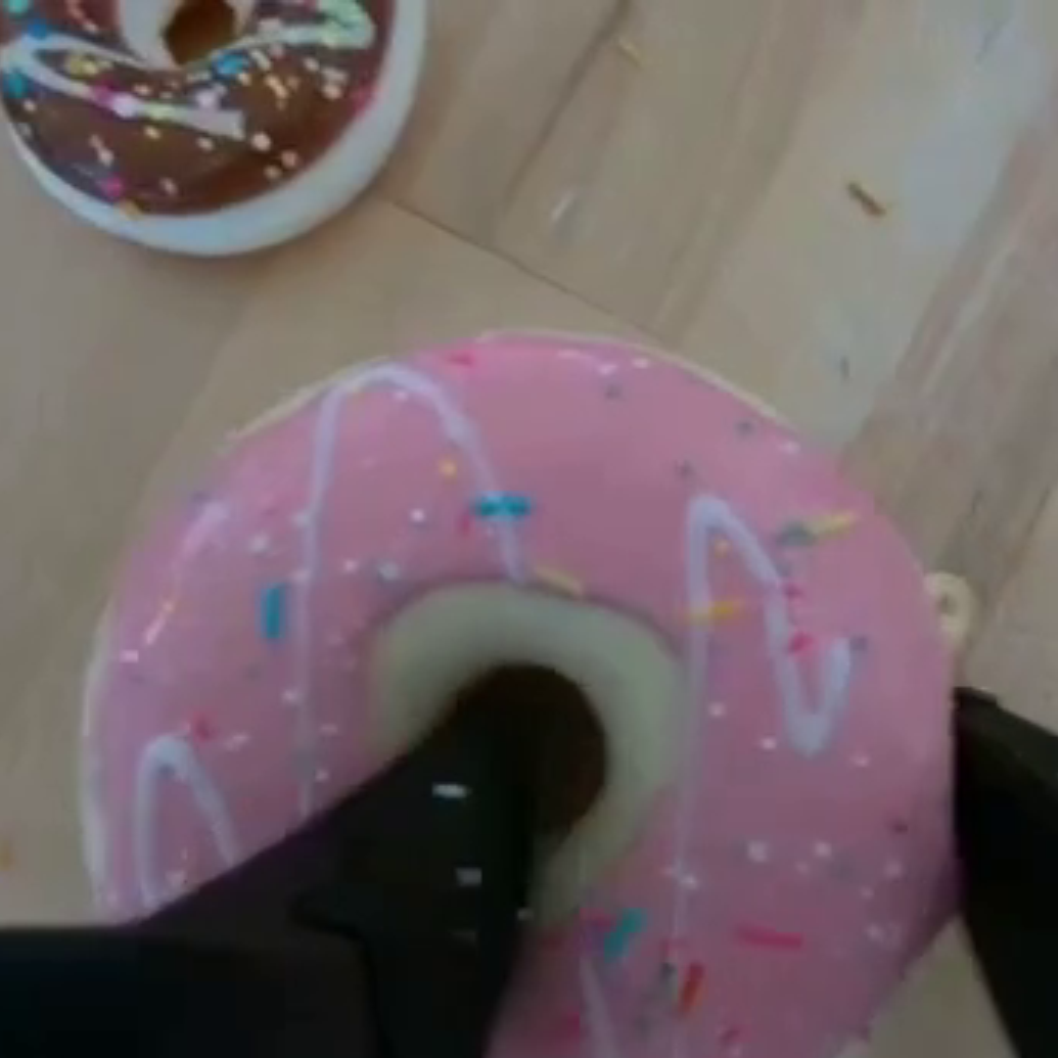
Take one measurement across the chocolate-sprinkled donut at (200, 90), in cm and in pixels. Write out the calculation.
Physical span ≈ 3.9 cm
Opposite edges: (10, 128), (400, 128)
Span in the image = 400 - 10 = 390 px
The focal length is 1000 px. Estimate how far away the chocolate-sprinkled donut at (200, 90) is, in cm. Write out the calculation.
Distance = focal length · physical span / span in the image = 1000 · 3.9 / 390 = 10.0 cm
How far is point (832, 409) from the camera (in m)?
0.114
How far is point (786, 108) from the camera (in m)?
0.116
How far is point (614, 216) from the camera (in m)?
0.115
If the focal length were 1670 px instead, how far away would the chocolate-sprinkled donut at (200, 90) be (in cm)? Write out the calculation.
Distance = focal length · physical span / span in the image = 1670 · 3.9 / 390 = 16.7 cm
